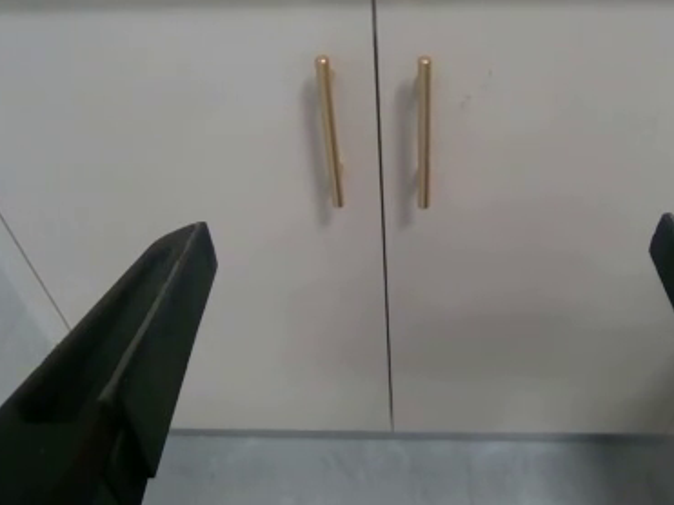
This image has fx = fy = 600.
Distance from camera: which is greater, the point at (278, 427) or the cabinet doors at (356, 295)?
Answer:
Probably the point at (278, 427).
